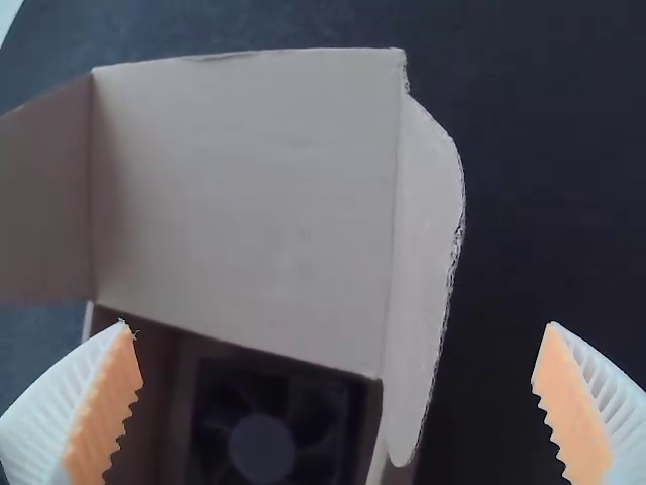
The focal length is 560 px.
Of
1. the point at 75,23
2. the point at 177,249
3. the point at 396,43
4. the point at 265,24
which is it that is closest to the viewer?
the point at 177,249

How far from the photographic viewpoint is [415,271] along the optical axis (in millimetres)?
147

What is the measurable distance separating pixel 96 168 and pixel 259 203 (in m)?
0.094

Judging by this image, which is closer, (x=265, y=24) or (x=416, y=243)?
(x=416, y=243)

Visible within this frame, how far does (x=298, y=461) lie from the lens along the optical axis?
28.2cm

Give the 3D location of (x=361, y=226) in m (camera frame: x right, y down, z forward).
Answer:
(0.011, -0.010, 0.206)

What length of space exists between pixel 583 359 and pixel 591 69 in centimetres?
25.8

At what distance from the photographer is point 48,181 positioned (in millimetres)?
232

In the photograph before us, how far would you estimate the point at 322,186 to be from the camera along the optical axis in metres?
0.209

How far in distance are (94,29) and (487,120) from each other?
0.394 metres

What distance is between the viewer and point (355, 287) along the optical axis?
213 mm

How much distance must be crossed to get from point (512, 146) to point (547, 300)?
0.308ft

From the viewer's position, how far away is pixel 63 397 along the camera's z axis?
0.333 ft

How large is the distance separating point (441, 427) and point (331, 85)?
19.5cm

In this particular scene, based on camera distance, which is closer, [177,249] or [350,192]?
[350,192]

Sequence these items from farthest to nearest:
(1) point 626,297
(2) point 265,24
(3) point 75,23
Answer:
(3) point 75,23 → (2) point 265,24 → (1) point 626,297

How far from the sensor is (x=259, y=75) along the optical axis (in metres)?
0.208

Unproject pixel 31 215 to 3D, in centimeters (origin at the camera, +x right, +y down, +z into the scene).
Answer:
(-14.2, -1.8, 22.7)

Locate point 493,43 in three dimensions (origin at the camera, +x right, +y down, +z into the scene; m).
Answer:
(0.106, -0.138, 0.327)

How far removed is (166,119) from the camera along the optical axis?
228mm

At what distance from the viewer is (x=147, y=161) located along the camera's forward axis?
9.31 inches

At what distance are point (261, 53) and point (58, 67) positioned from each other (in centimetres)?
39.2
